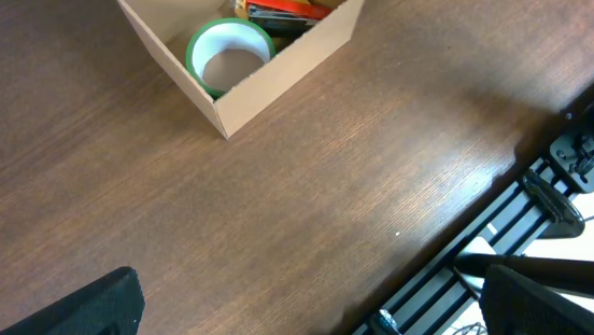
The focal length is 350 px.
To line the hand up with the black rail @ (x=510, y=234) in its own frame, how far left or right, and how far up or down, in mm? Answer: right by 212 millimeters / down by 166 millimeters
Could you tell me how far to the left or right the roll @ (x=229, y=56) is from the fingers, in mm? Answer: left by 98 millimeters
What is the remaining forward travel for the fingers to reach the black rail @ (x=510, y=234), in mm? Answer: 233 millimeters
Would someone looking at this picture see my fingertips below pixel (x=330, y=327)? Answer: no
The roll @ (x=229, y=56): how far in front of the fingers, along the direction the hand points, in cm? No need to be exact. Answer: 34 centimeters
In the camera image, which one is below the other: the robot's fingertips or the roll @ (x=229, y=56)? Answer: the robot's fingertips
